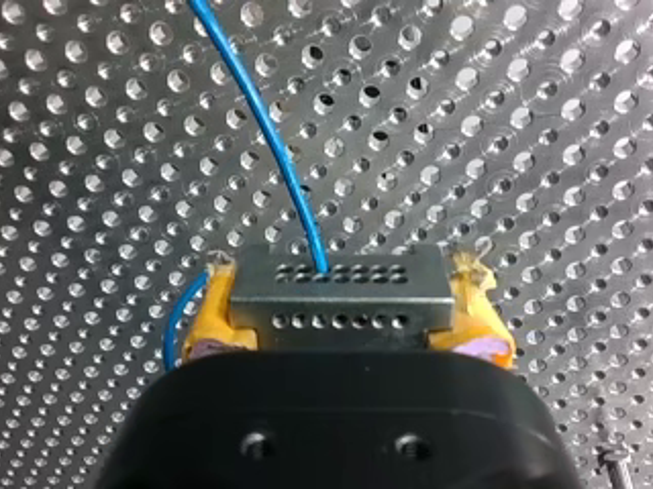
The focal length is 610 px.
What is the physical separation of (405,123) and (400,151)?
0.013 metres

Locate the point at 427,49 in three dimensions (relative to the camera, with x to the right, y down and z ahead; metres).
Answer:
(0.040, -0.077, 0.245)

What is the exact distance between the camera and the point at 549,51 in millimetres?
239

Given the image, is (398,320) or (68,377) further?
(68,377)

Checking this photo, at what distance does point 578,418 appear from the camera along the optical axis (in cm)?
34.3

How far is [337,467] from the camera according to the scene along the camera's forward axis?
0.075m

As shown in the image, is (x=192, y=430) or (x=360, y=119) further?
(x=360, y=119)

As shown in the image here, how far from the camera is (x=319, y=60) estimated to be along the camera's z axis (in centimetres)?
25.7

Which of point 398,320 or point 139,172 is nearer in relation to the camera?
point 398,320

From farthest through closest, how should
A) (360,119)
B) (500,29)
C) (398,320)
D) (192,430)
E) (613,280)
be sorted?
1. (613,280)
2. (360,119)
3. (500,29)
4. (398,320)
5. (192,430)

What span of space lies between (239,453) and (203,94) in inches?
8.57

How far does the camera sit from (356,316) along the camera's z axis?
12.5cm

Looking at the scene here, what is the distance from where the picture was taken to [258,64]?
0.848 ft

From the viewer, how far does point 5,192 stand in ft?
1.016

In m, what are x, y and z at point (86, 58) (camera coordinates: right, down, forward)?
(-0.102, -0.079, 0.268)

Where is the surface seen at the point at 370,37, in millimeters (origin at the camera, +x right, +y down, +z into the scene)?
(17, -82, 247)

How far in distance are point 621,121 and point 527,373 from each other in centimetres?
14.4

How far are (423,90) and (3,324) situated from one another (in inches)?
10.88

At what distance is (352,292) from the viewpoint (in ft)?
0.411

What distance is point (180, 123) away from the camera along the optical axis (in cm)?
27.7

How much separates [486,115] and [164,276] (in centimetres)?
18.2

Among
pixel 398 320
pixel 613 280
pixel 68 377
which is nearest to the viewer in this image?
pixel 398 320

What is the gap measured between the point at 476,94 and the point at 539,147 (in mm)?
36
